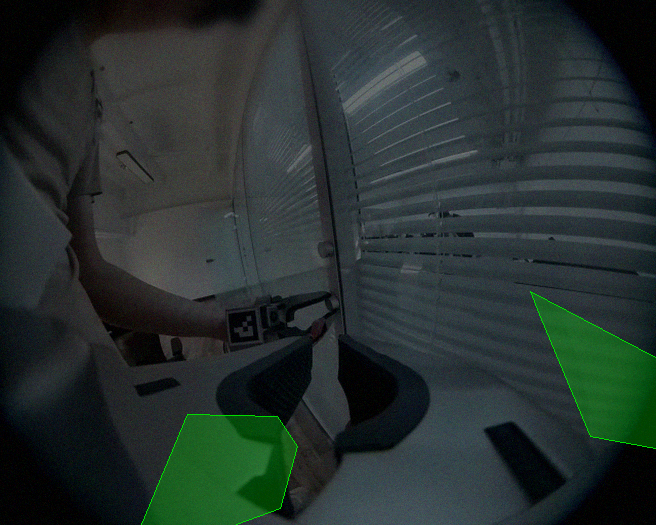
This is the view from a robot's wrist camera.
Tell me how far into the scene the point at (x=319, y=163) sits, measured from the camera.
26.1cm
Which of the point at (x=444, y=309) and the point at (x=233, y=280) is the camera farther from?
the point at (x=233, y=280)
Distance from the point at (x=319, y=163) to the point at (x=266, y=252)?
70.1cm
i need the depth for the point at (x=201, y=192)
341.1cm
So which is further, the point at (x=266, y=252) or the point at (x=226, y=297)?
the point at (x=226, y=297)
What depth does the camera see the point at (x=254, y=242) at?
119.4cm
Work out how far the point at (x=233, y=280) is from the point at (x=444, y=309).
472.0cm
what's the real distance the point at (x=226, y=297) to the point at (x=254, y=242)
330.7cm
